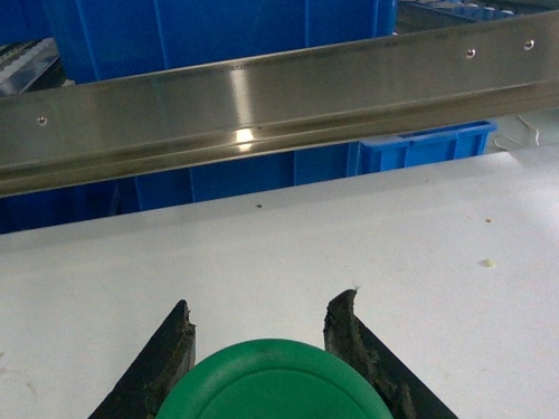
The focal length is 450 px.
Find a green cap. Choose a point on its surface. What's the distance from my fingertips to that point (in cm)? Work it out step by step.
Where the fingertips would meet: pixel (255, 313), depth ~ 10.1 cm
Green cap: pixel (271, 406), depth ~ 6.7 cm
Ahead = object depth - fingertip depth = 6.7 - 10.1 = -3.4 cm
Right of the fingertips ~ -0.1 cm
Down from the fingertips ~ 0.6 cm
Straight-line distance = sqrt(ahead**2 + right**2 + down**2) = sqrt((-3.4)**2 + (-0.1)**2 + 0.6**2) = 3.5 cm
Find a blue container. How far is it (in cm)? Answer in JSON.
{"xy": [136, 6], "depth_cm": 38.9}
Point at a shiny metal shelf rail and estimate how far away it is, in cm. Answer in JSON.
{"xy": [429, 86], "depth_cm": 43.5}
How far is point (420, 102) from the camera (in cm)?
44.5
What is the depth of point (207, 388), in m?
0.069
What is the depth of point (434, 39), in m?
0.406
